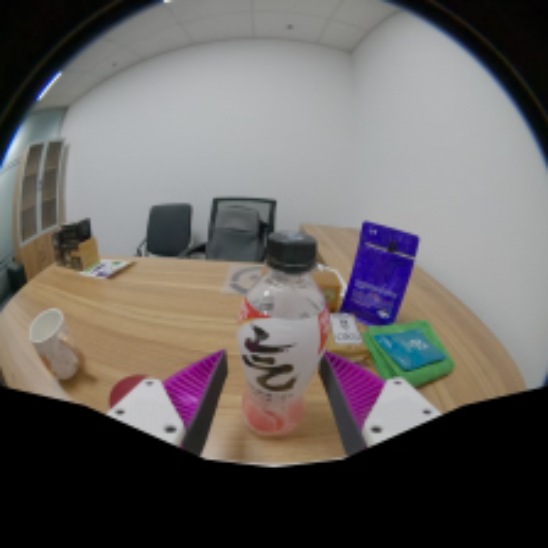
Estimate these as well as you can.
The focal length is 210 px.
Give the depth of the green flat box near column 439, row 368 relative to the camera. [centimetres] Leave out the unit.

23.3

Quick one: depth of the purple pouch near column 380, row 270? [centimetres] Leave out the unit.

37.6

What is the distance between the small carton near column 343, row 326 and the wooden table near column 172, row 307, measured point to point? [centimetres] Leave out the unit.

33.6

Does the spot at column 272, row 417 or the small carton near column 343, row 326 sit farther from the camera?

small carton near column 343, row 326

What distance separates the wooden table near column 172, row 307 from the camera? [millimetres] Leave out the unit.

407

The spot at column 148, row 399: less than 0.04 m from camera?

no

